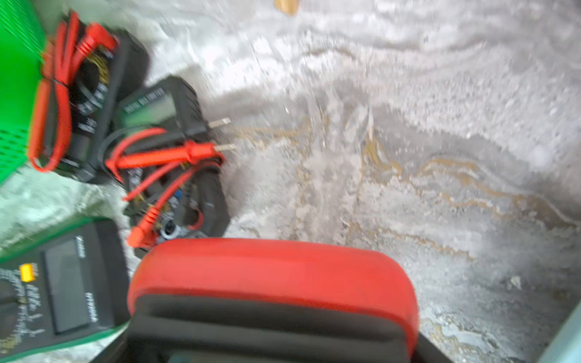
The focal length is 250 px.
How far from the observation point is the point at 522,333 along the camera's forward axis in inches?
5.99

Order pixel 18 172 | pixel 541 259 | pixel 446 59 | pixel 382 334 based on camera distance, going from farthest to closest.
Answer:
pixel 18 172, pixel 446 59, pixel 541 259, pixel 382 334

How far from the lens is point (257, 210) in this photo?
18.6cm

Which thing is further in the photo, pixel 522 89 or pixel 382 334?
pixel 522 89

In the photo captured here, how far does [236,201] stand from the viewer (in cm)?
18.9

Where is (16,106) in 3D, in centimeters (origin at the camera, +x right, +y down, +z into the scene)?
(-22.4, -5.7, 18.6)

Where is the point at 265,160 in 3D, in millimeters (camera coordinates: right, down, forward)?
(-21, -14, 189)

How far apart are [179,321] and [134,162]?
13.3 cm

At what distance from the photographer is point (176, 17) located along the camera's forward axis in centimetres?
21.8

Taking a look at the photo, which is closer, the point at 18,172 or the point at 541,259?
the point at 541,259

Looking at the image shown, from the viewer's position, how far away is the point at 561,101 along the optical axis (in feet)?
0.541

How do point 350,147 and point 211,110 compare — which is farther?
point 211,110

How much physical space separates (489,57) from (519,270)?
0.126m

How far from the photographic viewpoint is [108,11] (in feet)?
0.759

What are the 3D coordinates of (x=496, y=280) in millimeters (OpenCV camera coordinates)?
(125, 57, 157)

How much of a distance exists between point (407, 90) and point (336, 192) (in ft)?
0.268

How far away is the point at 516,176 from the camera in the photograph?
16.3cm

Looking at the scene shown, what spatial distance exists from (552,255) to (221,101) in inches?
9.40

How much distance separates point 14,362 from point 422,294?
36.2 cm

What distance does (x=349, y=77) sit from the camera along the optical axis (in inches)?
7.36

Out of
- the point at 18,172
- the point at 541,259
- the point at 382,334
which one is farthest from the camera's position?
the point at 18,172

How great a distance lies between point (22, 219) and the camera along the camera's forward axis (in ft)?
0.734
